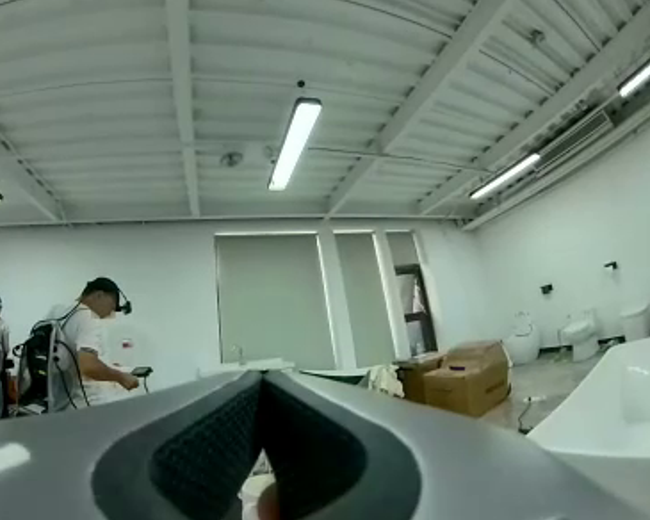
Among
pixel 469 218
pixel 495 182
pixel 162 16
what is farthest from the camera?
pixel 469 218

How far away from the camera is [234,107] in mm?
1821

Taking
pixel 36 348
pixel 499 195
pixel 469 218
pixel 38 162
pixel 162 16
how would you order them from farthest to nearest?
pixel 469 218 > pixel 499 195 > pixel 38 162 > pixel 162 16 > pixel 36 348

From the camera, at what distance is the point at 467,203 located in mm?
4743

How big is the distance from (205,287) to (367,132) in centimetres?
256.1

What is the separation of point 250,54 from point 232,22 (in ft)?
0.84

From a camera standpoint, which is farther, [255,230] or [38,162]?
[255,230]

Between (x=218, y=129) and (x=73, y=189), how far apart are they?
1.95 metres

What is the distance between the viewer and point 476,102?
2.30m

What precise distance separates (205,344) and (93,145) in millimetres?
2473

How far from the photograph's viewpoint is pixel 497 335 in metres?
4.68

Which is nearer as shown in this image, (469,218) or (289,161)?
(289,161)

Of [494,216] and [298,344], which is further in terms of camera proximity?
[494,216]

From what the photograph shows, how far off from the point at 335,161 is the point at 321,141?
426mm

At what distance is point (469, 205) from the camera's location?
480.7 centimetres

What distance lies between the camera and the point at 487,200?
4.65 m

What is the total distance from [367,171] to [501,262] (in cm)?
336.2

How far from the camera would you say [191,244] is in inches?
124.01

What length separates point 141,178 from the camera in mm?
2339

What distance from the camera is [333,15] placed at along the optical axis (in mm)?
1286

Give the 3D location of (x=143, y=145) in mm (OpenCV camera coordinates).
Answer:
(-1580, -1024, 1898)

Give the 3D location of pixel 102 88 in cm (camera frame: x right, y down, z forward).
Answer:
(-149.6, -120.4, 123.6)

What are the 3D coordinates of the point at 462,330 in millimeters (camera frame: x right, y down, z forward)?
(2356, 1199, 4497)
